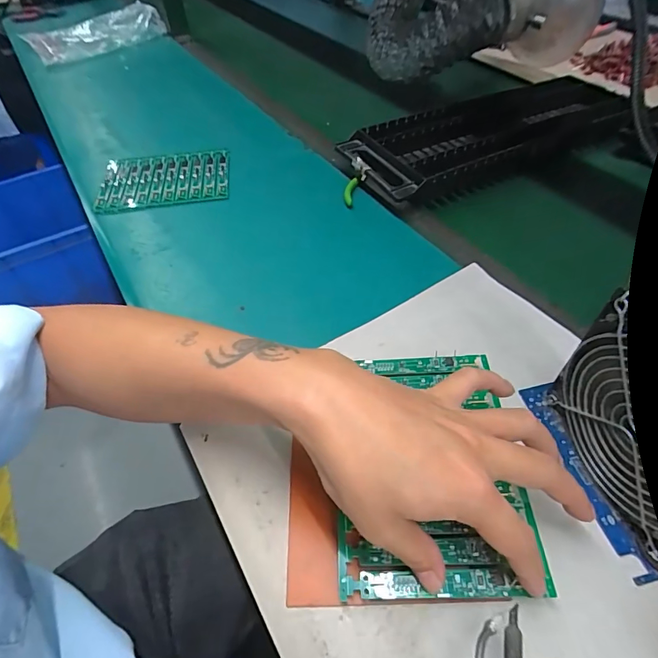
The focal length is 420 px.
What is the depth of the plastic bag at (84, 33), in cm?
92.2
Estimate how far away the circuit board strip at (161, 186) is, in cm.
55.0
